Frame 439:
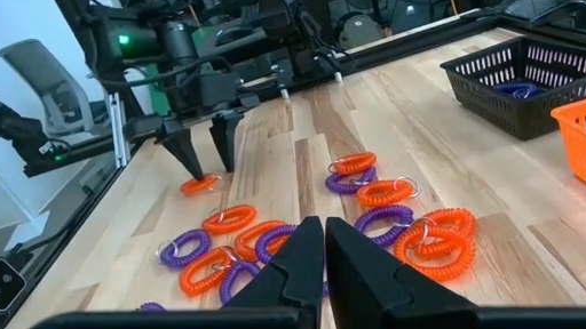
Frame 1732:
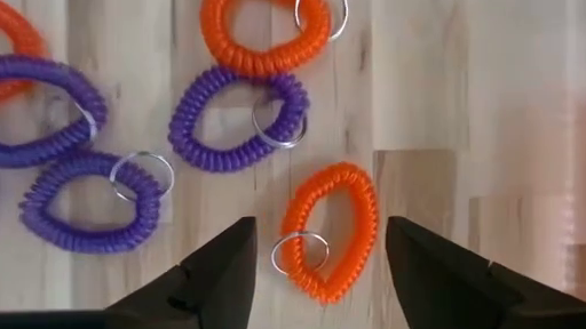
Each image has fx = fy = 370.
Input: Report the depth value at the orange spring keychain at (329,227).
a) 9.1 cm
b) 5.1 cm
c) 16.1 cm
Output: c) 16.1 cm
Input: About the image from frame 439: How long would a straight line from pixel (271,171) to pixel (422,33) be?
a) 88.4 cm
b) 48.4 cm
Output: b) 48.4 cm
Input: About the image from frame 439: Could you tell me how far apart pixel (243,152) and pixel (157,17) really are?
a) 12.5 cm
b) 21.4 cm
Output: b) 21.4 cm
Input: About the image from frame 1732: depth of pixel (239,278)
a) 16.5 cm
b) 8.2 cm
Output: b) 8.2 cm
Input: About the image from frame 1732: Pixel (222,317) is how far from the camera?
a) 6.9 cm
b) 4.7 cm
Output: a) 6.9 cm
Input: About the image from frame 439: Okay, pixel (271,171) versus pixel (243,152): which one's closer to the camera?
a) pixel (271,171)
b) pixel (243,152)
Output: a) pixel (271,171)
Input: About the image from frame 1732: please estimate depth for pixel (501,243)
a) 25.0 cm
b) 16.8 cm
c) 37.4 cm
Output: b) 16.8 cm
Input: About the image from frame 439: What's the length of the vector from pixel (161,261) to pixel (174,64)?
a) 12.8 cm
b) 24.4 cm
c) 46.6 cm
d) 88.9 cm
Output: b) 24.4 cm
